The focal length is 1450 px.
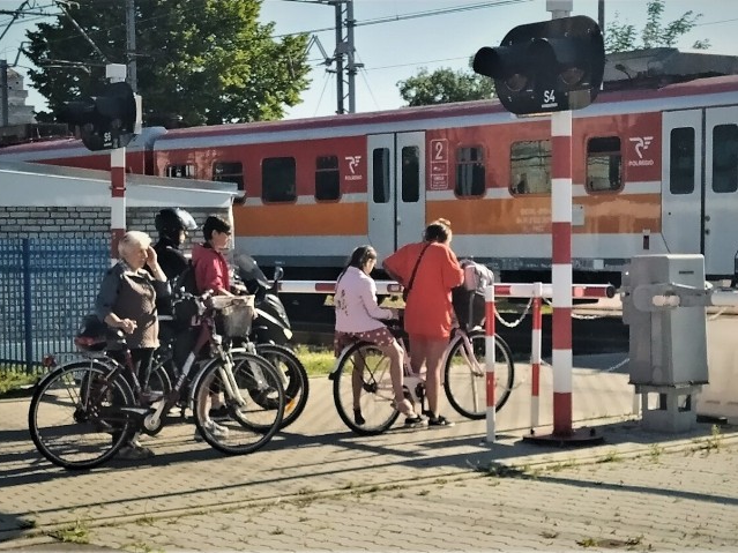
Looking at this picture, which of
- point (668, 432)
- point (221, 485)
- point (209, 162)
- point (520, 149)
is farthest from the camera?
point (209, 162)

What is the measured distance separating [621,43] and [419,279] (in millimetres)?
43011

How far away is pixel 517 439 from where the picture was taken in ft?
34.9

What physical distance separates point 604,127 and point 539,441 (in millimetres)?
11903

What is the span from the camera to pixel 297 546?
280 inches

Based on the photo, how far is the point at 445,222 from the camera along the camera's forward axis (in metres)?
11.6

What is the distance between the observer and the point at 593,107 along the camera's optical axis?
2155 cm

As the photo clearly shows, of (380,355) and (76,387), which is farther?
(380,355)

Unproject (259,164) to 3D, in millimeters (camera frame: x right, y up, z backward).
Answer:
(-2020, 2063, -26738)

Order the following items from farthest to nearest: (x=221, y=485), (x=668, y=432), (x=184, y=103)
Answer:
(x=184, y=103)
(x=668, y=432)
(x=221, y=485)

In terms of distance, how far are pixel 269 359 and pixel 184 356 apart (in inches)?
36.3

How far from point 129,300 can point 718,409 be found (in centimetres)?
484

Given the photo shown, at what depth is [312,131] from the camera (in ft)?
84.4

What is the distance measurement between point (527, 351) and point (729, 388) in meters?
7.76

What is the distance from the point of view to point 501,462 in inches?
373

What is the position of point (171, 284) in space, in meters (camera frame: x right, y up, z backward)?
(-1.48, -0.06, -10.90)

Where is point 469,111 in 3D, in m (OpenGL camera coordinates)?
(1.61, 2.65, -23.24)

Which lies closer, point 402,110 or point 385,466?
point 385,466

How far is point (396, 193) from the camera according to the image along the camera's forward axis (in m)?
24.3

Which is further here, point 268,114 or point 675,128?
point 268,114

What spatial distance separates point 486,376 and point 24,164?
806cm

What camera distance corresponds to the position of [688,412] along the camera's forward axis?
436 inches

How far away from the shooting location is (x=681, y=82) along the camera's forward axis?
21115 millimetres
